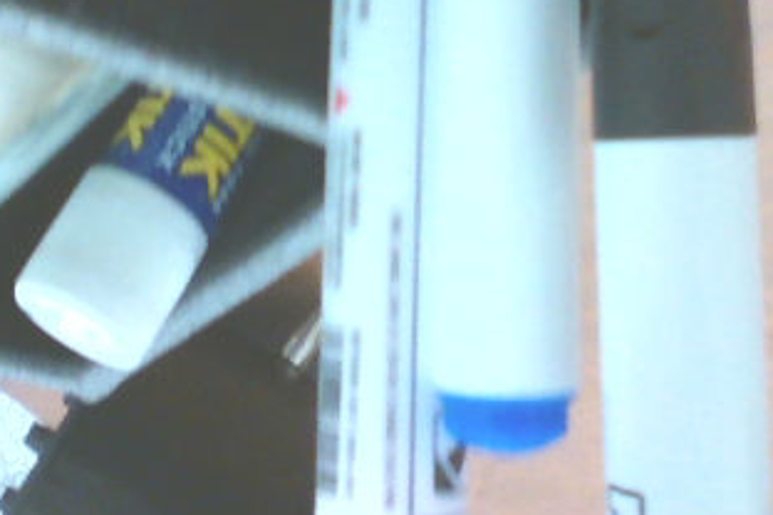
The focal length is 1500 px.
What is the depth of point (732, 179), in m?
0.124
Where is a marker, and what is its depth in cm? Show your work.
Pixel: (680, 233)
Edges: (597, 226), (760, 220)
Size in the image = sqrt((760 - 597)^2 + (226 - 220)^2) = 163 px
Actual size ≈ 1.3 cm
Distance = focal length * actual size / size in the image = 1500 * 1.3 / 163 = 12.0 cm
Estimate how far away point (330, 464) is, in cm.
14.3
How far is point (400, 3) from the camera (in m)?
0.146
